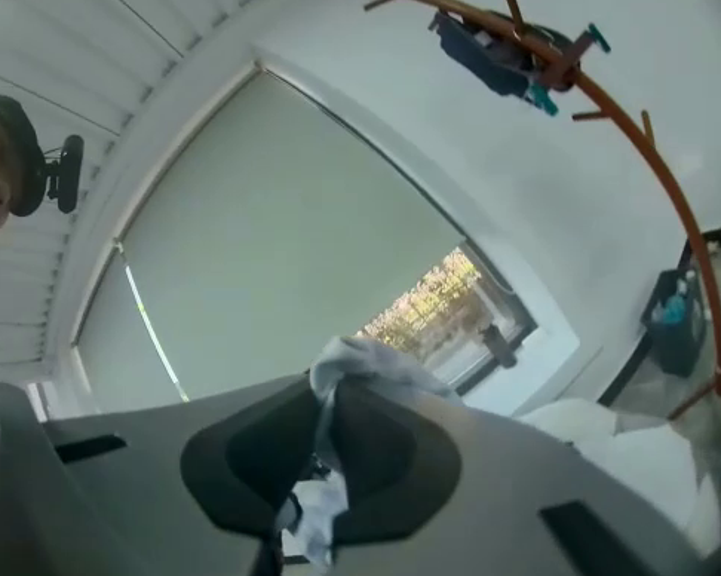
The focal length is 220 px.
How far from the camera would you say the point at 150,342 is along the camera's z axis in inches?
42.11

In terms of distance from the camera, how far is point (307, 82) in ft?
2.684

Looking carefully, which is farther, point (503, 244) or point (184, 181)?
point (184, 181)

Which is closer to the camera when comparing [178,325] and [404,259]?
[404,259]

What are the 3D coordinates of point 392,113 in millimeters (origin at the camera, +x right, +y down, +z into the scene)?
(136, -632, 684)

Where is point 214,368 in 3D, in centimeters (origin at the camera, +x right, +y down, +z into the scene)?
(-74.9, 44.5, 100.0)

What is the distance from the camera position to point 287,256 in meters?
0.939

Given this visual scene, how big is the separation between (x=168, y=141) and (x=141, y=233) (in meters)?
0.668

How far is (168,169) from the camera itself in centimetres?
104.9

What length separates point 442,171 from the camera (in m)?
0.677

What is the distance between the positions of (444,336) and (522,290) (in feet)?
1.293

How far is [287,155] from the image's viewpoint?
3.084 ft

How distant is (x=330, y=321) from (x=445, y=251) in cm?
54.3

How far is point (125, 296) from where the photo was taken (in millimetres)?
1111

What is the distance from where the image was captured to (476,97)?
2.096 ft

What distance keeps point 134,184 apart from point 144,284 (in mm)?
718

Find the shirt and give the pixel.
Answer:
(358, 367)
